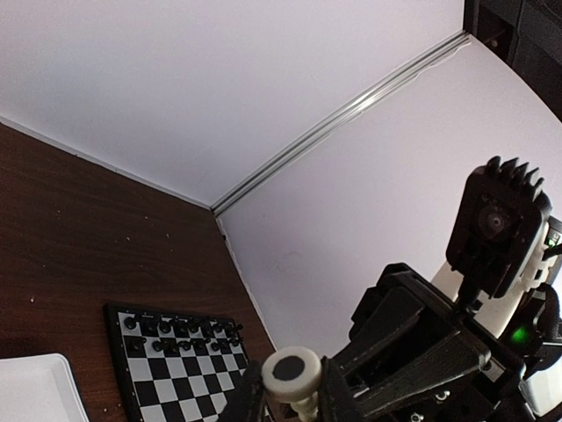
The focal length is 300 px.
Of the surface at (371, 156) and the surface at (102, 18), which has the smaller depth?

the surface at (102, 18)

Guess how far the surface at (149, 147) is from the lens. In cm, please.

56.5 cm

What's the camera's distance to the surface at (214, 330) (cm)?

48.9 cm

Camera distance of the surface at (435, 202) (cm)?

63.7 cm

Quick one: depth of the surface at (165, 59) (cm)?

42.8 cm

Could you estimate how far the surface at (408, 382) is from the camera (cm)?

9.7 cm

